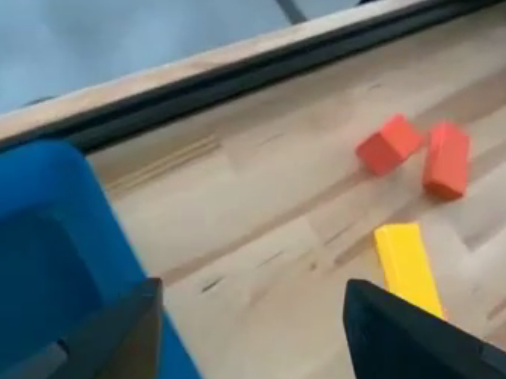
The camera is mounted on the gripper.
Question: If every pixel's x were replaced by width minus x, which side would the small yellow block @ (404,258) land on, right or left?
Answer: left

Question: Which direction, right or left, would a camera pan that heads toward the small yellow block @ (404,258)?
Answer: right

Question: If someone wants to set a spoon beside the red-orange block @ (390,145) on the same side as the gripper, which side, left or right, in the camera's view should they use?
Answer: left

